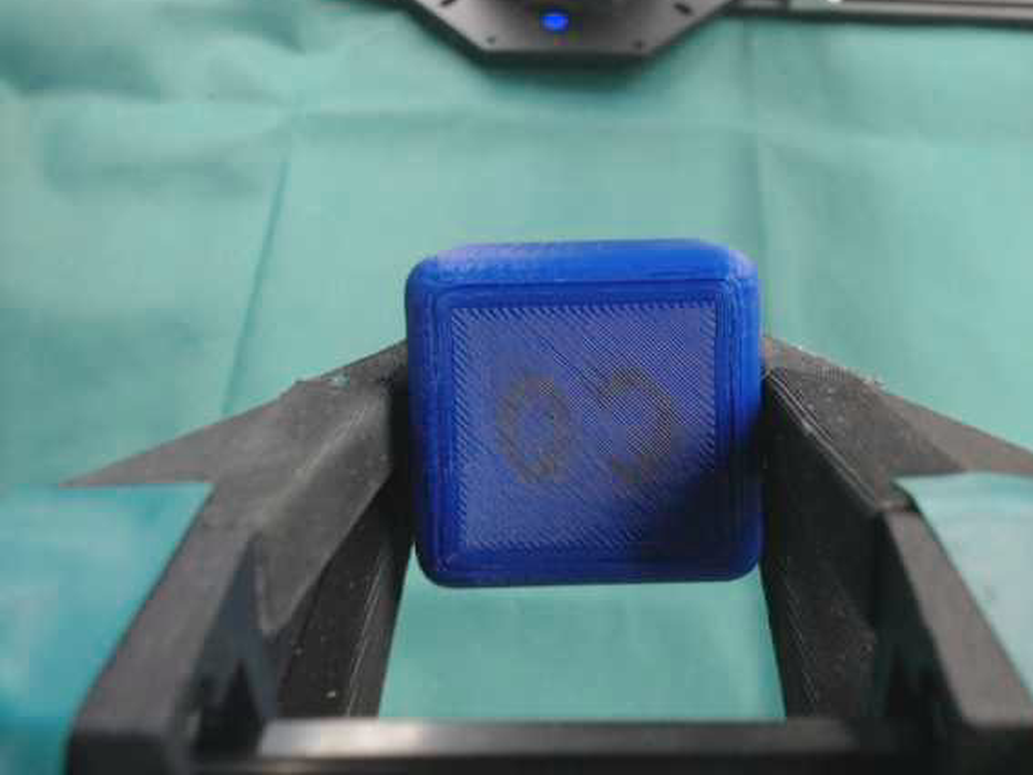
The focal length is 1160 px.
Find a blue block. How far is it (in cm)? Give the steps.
Location: (585, 374)
Opposite edges: (413, 417), (759, 407)
Span in pixels = √((759 - 413)² + (417 - 407)²) = 346 px
Actual span ≈ 4.3 cm
Distance = focal length × actual span / span in pixels = 1160 × 4.3 / 346 = 14.4 cm
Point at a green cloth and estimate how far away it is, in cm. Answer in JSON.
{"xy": [237, 159], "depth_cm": 58.6}
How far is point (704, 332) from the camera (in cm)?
14.0
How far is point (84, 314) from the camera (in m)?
0.529
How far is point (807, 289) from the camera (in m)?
0.550
